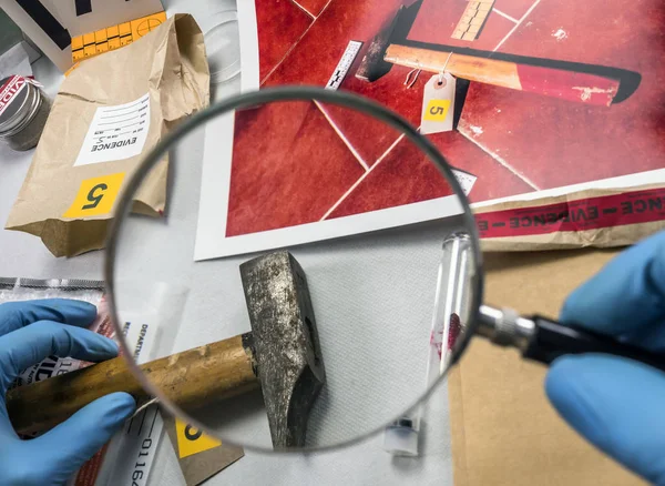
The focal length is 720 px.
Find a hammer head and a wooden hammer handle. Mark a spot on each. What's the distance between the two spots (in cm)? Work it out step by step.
Hammer head: pixel (283, 343), depth: about 30.2 cm
Wooden hammer handle: pixel (115, 375), depth: about 30.8 cm
Difference in the image plane: about 7.4 cm
Depth difference = 30.8 - 30.2 = 0.6 cm
Straight-line distance = sqrt(difference in the image plane^2 + depth difference^2) = sqrt(7.4^2 + 0.6^2) = 7.4 cm
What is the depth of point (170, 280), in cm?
36.0
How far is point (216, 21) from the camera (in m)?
0.42
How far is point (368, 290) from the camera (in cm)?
33.2
